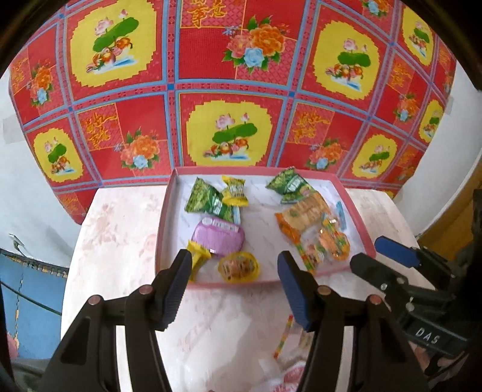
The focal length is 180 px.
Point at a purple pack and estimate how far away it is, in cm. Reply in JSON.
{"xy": [218, 235], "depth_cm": 21.2}
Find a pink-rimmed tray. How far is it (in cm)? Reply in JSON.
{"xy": [161, 229], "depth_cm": 20.0}
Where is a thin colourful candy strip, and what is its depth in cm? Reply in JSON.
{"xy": [285, 335], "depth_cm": 15.8}
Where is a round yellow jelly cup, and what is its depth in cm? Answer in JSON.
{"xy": [237, 266], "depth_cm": 18.9}
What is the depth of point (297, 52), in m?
0.150
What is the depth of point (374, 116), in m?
0.211
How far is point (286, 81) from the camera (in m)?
0.182
